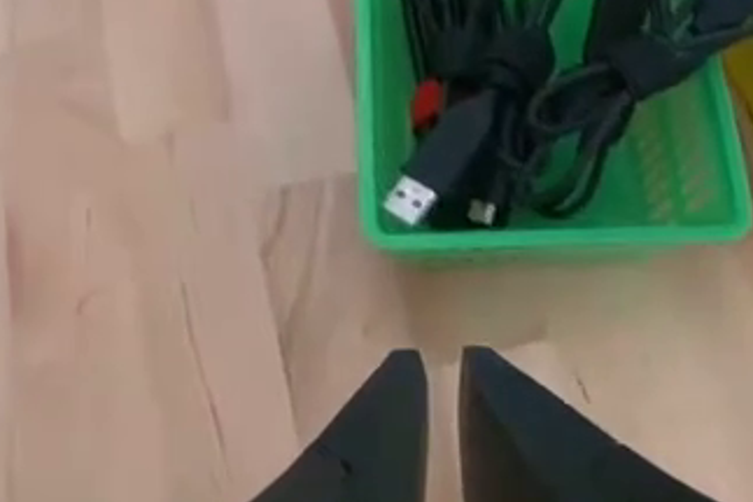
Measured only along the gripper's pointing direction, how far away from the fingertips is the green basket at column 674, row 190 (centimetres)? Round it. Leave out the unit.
15

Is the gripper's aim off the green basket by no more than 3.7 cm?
no

